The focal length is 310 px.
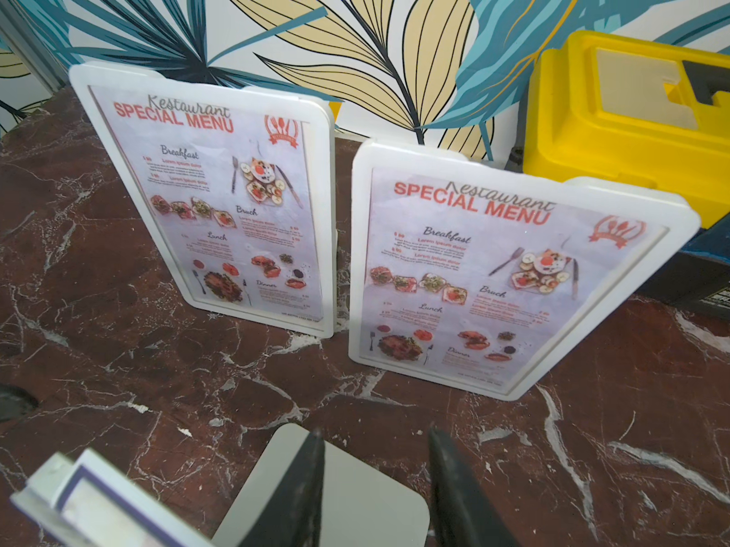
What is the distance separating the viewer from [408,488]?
0.264 metres

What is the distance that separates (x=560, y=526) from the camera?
25.7 cm

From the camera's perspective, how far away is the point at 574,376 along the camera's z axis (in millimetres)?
314

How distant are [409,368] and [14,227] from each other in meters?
0.520

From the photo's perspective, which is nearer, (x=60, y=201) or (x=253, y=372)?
(x=253, y=372)

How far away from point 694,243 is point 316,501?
0.347 m

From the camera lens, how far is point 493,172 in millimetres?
148

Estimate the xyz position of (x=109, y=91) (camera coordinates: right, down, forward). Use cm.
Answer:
(-16.1, -10.7, 19.8)

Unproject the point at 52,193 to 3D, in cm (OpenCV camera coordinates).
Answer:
(-42.5, -10.1, 43.2)

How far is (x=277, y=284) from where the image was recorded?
11.49 inches

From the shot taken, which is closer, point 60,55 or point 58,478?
point 58,478

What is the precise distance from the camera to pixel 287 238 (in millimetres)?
247

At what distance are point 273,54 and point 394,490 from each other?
528mm

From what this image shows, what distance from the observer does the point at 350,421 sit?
296 mm

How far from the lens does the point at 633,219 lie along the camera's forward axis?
14.5cm

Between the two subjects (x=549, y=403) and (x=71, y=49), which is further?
(x=71, y=49)

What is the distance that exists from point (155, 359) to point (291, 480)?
32.1 cm

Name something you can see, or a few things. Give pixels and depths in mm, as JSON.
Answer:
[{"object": "yellow toolbox", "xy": [646, 127], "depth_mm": 220}, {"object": "marble table", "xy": [85, 342], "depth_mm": 334}, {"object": "SPECIAL MENU sheet", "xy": [223, 204], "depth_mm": 240}]
